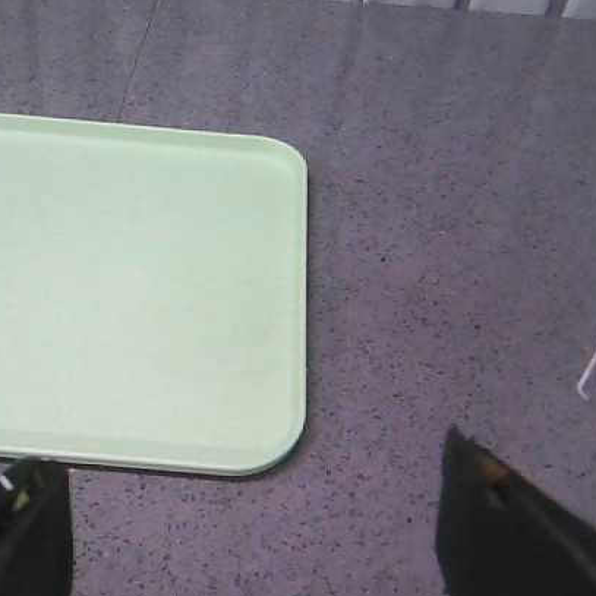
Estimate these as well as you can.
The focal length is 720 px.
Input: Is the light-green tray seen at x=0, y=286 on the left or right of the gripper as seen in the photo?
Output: left
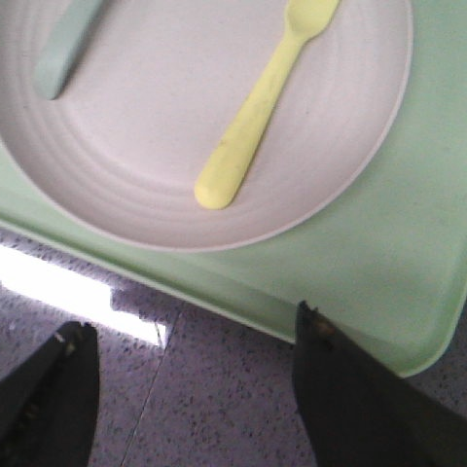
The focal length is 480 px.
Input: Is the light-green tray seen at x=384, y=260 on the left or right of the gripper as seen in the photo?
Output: right
